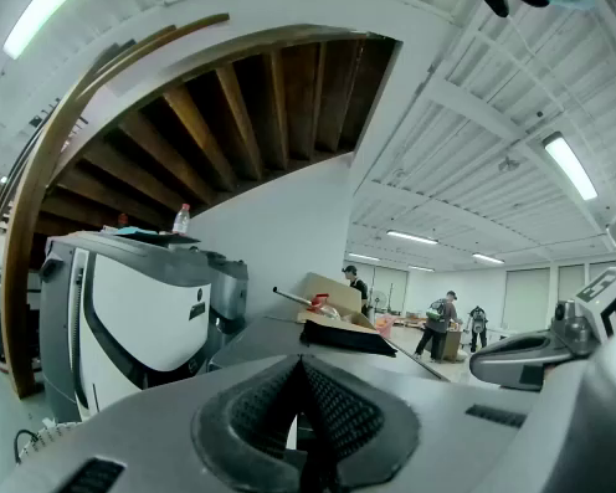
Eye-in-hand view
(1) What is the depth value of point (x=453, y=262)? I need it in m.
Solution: 4.41
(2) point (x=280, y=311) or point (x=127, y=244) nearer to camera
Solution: point (x=127, y=244)
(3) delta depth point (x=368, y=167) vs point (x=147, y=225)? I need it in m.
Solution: 0.55
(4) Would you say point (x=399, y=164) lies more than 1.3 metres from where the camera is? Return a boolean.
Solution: True
